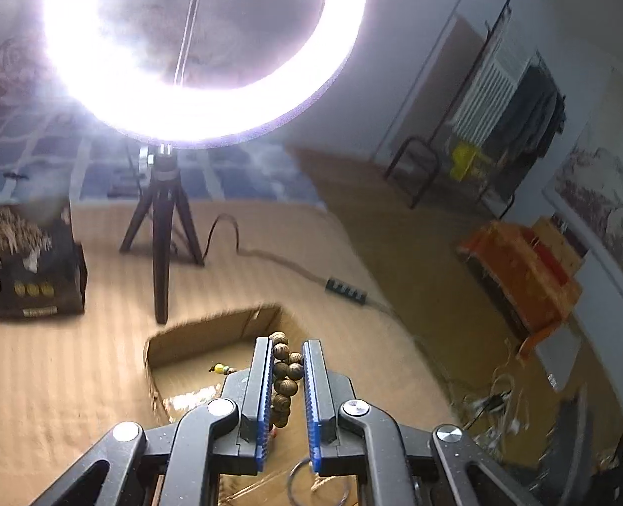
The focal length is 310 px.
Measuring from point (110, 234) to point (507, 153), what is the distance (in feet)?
7.614

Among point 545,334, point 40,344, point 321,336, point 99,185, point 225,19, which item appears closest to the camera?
point 225,19

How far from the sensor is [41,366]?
0.708 ft

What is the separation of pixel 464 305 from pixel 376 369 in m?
1.091

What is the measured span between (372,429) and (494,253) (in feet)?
5.507

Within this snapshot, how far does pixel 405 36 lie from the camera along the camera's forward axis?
1484 millimetres

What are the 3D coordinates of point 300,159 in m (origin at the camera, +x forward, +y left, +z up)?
(1.720, 0.057, 0.538)

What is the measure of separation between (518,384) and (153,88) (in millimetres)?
1531

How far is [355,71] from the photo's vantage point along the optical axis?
1.584m

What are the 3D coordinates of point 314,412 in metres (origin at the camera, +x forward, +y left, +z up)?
(0.077, -0.001, -0.044)

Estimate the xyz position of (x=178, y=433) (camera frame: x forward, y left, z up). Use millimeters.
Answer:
(61, 32, -44)

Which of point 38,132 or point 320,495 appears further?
point 38,132

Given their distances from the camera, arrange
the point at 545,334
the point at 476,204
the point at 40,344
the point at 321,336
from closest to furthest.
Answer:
the point at 40,344
the point at 321,336
the point at 545,334
the point at 476,204

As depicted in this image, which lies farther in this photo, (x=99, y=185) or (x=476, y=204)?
(x=476, y=204)

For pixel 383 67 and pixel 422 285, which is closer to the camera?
pixel 422 285

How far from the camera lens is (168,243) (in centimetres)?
30.8

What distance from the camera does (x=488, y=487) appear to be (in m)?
0.047

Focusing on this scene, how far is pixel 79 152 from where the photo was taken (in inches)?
20.00

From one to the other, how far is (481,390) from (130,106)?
1.250 meters

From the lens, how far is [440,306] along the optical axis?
1.212m

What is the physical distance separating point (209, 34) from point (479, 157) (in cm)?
217.5

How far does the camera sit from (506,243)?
138.1 cm

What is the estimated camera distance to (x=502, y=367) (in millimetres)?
1082
